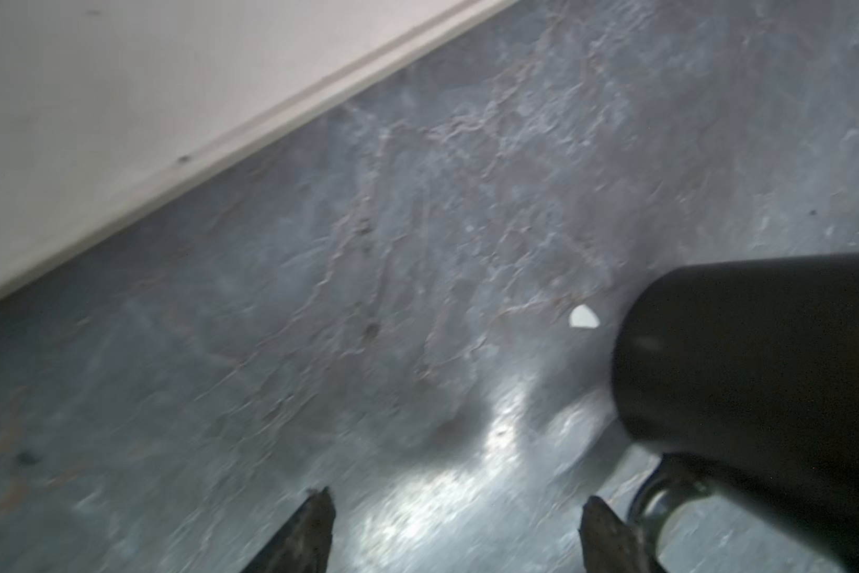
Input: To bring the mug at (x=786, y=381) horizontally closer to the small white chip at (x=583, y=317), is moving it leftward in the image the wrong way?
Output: No.
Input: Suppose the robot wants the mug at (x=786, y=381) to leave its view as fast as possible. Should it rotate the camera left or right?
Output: Left.
